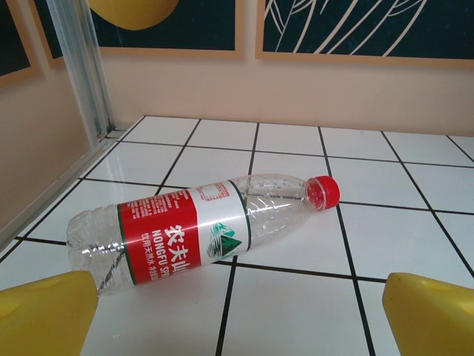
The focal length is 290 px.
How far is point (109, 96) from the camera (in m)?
0.504
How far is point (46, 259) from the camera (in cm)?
25.0
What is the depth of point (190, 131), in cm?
46.3
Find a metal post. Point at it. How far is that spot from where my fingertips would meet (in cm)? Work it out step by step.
Where the fingertips would meet: pixel (239, 286), depth ≈ 9.4 cm
Metal post: pixel (81, 67), depth ≈ 44.8 cm
Forward = object depth - fingertip depth = 44.8 - 9.4 = 35.4 cm
Right of the fingertips ≈ -24.0 cm
Down from the fingertips ≈ -20.8 cm
Distance = sqrt(forward^2 + right^2 + down^2) = sqrt(35.4^2 + (-24.0)^2 + (-20.8)^2) = 47.6 cm
